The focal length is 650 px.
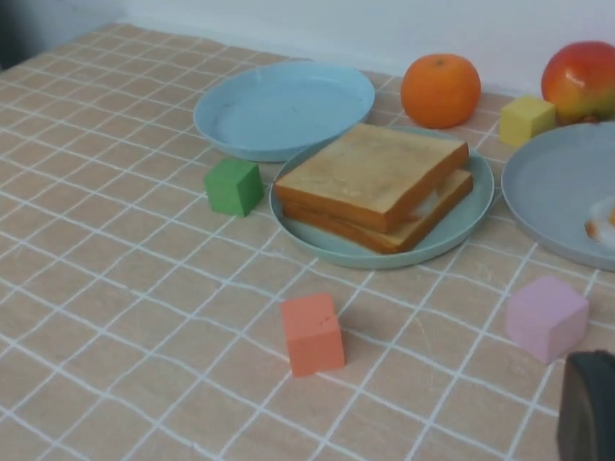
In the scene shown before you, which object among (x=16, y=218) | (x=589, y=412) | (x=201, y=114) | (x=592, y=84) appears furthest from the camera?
(x=201, y=114)

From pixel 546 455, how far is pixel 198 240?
0.32 meters

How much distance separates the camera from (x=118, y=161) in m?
0.67

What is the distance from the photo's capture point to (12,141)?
0.73 m

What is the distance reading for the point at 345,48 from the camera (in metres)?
0.78

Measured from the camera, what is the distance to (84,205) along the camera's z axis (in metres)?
0.61

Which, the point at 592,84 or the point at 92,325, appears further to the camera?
the point at 592,84

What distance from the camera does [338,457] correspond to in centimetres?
37.2

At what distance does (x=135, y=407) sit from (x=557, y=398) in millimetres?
260

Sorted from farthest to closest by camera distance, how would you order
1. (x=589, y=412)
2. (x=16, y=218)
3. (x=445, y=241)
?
(x=16, y=218), (x=445, y=241), (x=589, y=412)

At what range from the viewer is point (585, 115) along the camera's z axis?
57.2cm

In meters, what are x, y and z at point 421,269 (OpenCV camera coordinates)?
(0.085, 0.029, 0.484)

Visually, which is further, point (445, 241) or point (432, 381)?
point (445, 241)

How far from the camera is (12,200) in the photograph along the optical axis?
633mm

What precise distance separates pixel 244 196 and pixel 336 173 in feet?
0.28

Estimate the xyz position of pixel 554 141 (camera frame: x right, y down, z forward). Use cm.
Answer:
(21.7, -7.8, 56.6)

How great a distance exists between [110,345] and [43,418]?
6.4cm

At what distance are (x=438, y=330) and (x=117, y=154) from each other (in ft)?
1.31

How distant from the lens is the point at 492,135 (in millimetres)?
615

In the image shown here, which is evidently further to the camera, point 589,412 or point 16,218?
point 16,218

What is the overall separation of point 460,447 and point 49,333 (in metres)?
0.30

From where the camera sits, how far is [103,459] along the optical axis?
394mm

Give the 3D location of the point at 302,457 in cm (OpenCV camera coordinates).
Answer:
(-0.3, 13.0, 37.5)
